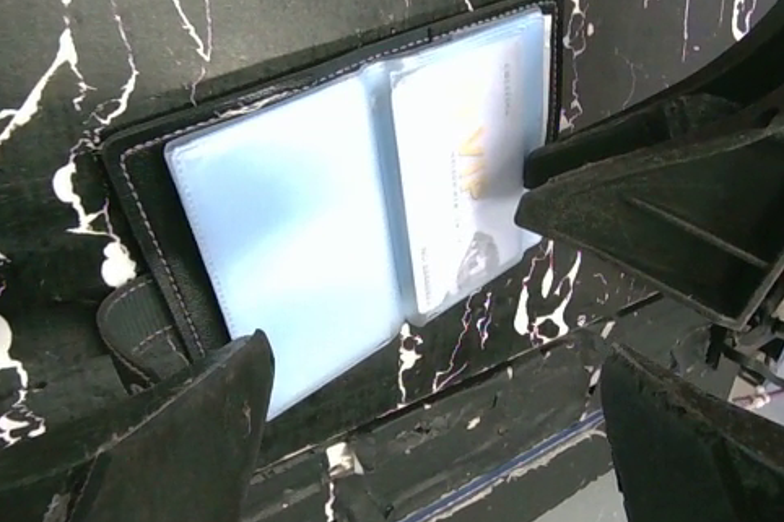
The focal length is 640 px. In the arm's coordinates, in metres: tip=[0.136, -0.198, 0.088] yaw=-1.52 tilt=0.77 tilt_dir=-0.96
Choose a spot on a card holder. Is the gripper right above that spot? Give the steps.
Card holder: at (283, 204)
Going straight down, the gripper lands at: (301, 250)
Gap right in the picture ≈ -0.004 m
Gap up in the picture ≈ 0.016 m
Picture right, in the arm's axes = (cos(yaw), sin(yaw)) = (cos(-1.52), sin(-1.52)) = (0.051, -0.999)
Picture up, in the arm's axes = (-sin(yaw), cos(yaw)) = (0.999, 0.051)
Move = gap right * picture right + gap up * picture up = -0.004 * (0.051, -0.999) + 0.016 * (0.999, 0.051) = (0.016, 0.005) m
Target = tip + move = (0.136, -0.198) + (0.016, 0.005) = (0.152, -0.193) m
Length of the move = sqrt(0.016^2 + 0.005^2) = 0.017 m
Lined up (within 0.02 m)? 0.017 < 0.02, so yes
